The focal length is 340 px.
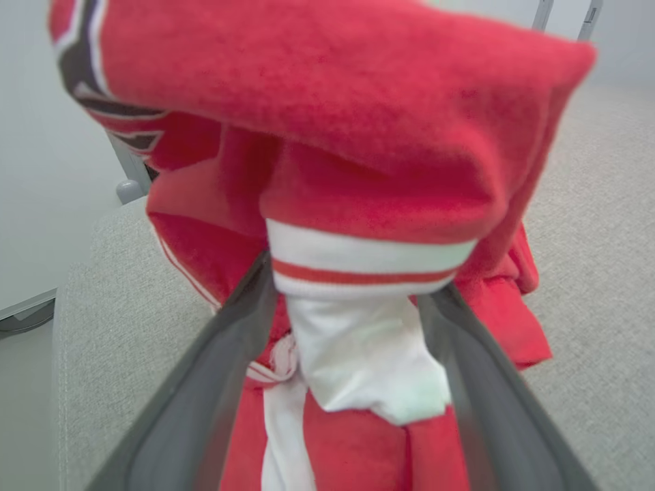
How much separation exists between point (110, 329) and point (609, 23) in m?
1.216

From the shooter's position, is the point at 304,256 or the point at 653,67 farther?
the point at 653,67

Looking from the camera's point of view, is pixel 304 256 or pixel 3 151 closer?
pixel 304 256

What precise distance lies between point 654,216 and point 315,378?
361 millimetres

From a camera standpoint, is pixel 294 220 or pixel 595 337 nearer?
pixel 294 220

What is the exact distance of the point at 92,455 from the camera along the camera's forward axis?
185 mm

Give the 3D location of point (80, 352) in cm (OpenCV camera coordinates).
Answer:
(-17.2, 7.5, 23.7)

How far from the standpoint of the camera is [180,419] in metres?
0.059

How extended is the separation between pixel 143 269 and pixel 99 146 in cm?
38.3

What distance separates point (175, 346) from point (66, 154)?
0.472 metres

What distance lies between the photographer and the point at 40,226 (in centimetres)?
55.6

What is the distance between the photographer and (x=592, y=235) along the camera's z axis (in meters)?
0.264

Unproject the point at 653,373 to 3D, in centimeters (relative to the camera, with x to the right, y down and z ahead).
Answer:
(19.9, 7.9, 18.4)

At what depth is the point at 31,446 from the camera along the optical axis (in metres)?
0.504

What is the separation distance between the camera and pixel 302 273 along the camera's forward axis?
0.081m

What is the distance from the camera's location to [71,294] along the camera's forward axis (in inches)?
11.17

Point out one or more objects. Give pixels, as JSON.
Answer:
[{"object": "clothing", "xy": [339, 137]}]

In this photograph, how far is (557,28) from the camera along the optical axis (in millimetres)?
881
